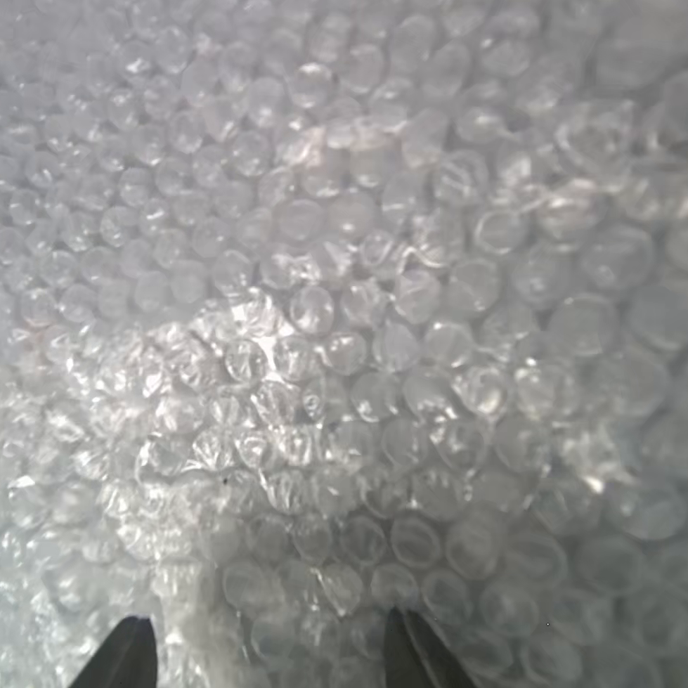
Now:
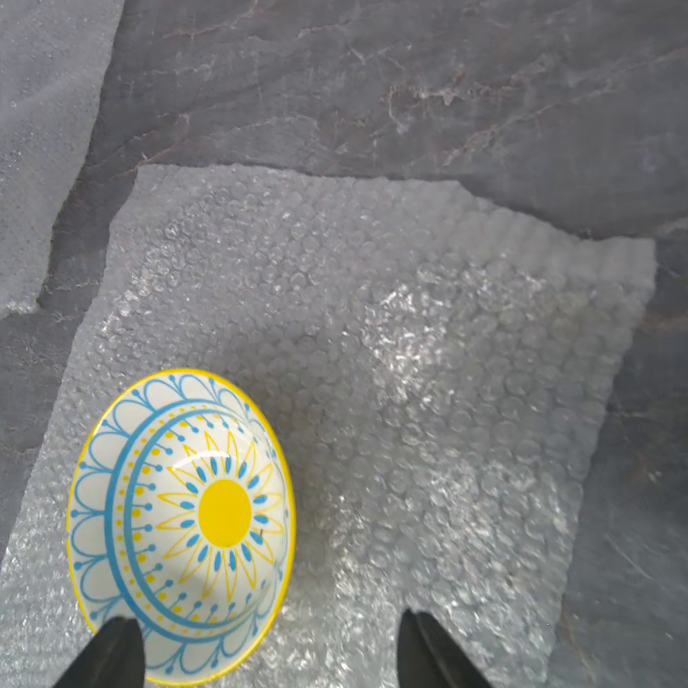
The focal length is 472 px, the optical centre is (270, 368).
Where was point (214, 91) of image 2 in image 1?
out of view
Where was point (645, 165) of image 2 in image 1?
out of view
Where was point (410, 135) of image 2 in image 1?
out of view
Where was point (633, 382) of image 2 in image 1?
out of view
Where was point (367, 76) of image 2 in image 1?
out of view
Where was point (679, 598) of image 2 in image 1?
out of view
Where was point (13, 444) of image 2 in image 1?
out of view
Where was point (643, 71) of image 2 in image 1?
out of view
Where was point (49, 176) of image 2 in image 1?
out of view
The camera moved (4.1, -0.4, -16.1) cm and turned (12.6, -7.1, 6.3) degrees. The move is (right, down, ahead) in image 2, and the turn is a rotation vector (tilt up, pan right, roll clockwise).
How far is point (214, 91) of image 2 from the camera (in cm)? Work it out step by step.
In image 1: out of view, so can't triangulate
Estimated depth ≈ 31.8 cm
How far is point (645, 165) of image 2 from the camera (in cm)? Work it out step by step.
In image 1: out of view, so can't triangulate
Estimated depth ≈ 19.7 cm
